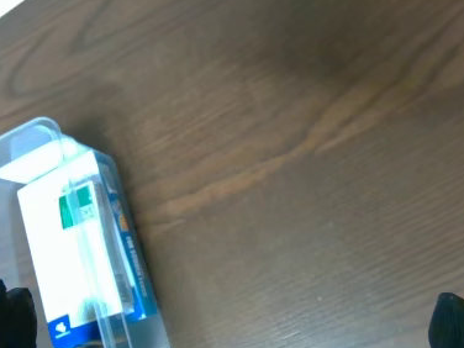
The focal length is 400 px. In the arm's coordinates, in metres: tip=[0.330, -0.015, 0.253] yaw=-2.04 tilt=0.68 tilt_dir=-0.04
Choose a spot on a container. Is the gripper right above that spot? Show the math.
Container: pixel (33, 156)
Spot straight below the gripper: (331, 271)
Error right in the image ≈ -0.263 m
Error up in the image ≈ 0.103 m
Image right, in the arm's axes = (cos(yaw), sin(yaw)) = (cos(-2.04), sin(-2.04)) = (-0.452, -0.892)
Image up, in the arm's axes = (-sin(yaw), cos(yaw)) = (0.892, -0.452)
Move = error right × image right + error up × image up = -0.263 × (-0.452, -0.892) + 0.103 × (0.892, -0.452) = (0.211, 0.188) m
Target = tip + move = (0.330, -0.015) + (0.211, 0.188) = (0.541, 0.173) m
Distance to move = √(0.211² + 0.188²) = 0.283 m
Lined up (within 0.02 m)? 0.283 ≥ 0.02, so no
